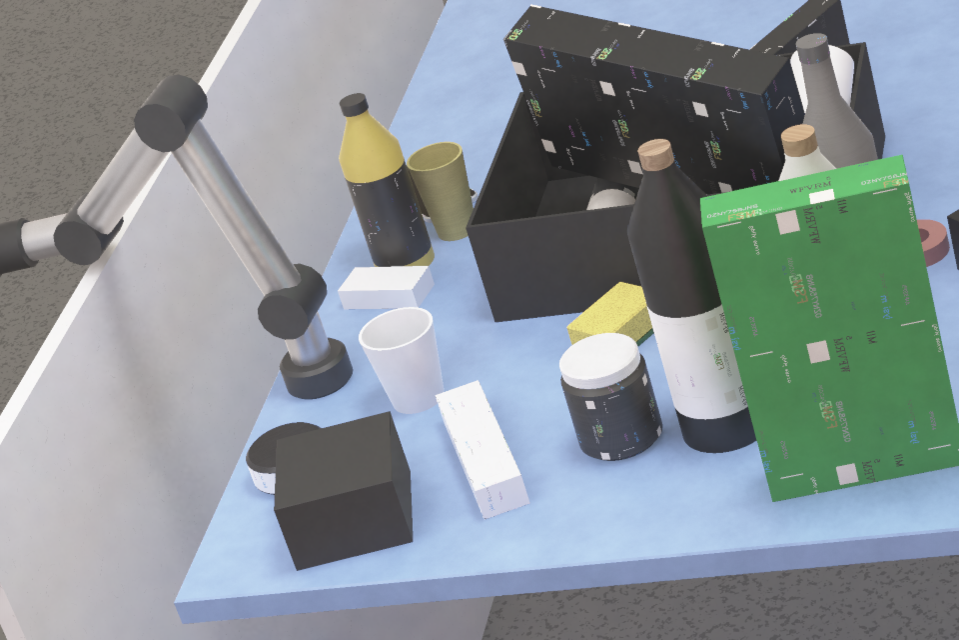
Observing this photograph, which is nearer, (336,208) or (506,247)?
(506,247)

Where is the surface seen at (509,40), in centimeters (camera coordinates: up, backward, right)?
(29.4, -270.6, 3.2)

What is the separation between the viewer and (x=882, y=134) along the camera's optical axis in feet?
9.377

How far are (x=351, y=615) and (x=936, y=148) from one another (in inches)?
40.89

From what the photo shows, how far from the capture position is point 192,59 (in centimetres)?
607.0

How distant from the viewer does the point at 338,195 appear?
3507 millimetres

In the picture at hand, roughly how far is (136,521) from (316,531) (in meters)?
0.415

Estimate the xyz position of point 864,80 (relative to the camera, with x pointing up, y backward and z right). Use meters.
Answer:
(0.259, -2.781, 0.417)

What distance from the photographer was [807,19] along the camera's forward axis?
298.7 centimetres

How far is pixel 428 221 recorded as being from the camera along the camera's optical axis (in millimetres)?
2989

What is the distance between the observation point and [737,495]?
2.374 meters

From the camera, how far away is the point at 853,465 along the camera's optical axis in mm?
2325

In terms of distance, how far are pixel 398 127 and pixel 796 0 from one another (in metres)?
0.527

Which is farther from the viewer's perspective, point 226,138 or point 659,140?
point 226,138

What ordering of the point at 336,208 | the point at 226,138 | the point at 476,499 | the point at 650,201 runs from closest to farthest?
1. the point at 650,201
2. the point at 476,499
3. the point at 226,138
4. the point at 336,208

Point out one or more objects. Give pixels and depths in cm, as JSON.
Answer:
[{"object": "block", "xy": [386, 287], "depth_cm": 283.5}]

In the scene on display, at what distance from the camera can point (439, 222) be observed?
292.8 cm

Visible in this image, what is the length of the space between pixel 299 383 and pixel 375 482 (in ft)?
1.054
